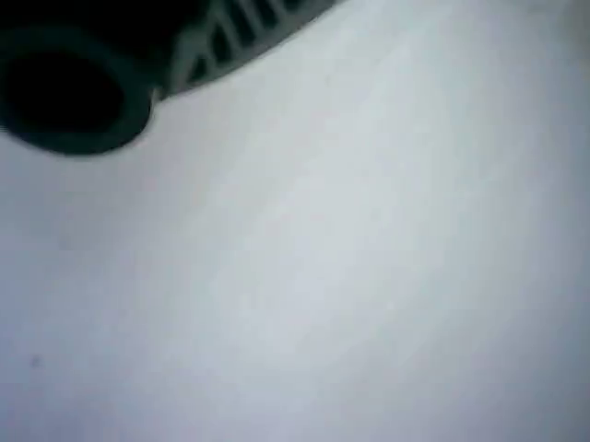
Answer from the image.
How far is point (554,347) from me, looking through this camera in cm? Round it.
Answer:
23 centimetres
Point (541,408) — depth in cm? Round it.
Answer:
22 centimetres
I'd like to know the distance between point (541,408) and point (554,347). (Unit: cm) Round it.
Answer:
3 centimetres
